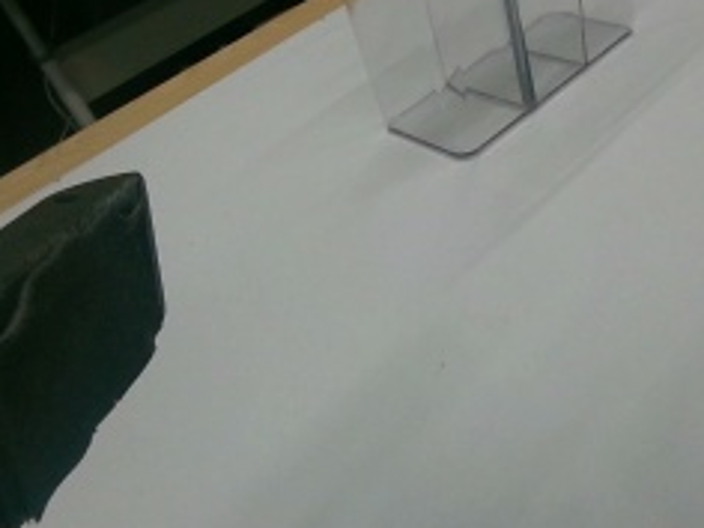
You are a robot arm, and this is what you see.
distant one of the spot at pixel (565, 120), the spot at pixel (368, 395): The spot at pixel (565, 120)
larger camera distance the spot at pixel (636, 255) or the spot at pixel (574, 16): The spot at pixel (574, 16)
depth to the spot at pixel (431, 165): 0.284 m
distance from camera to the spot at pixel (383, 67): 0.279 m
the spot at pixel (308, 252) distance from viewpoint: 0.267 m
